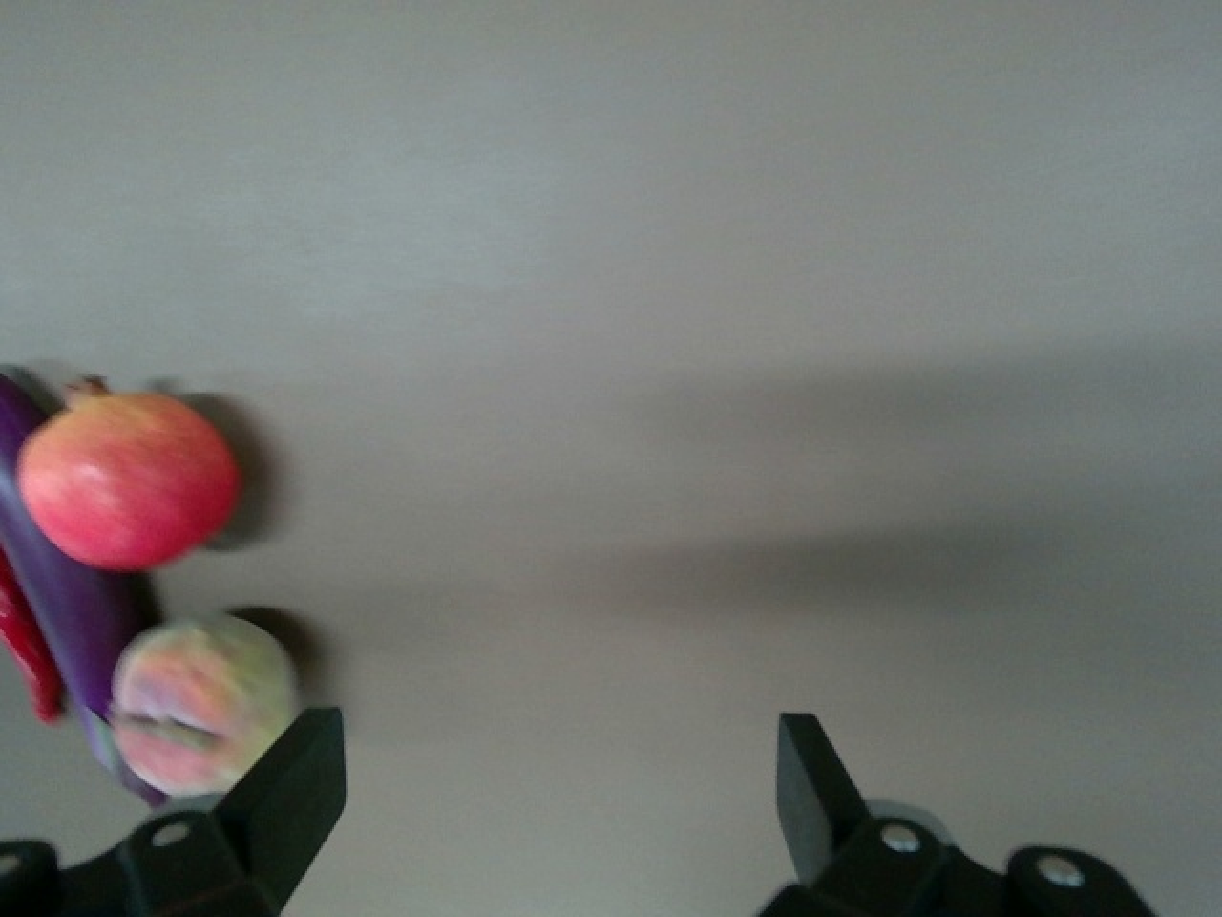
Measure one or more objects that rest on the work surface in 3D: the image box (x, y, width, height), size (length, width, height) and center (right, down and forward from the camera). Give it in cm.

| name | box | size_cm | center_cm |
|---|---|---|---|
| red pomegranate | [17, 378, 224, 193] | [6.9, 6.8, 7.0] | [-20.2, 0.5, 32.4] |

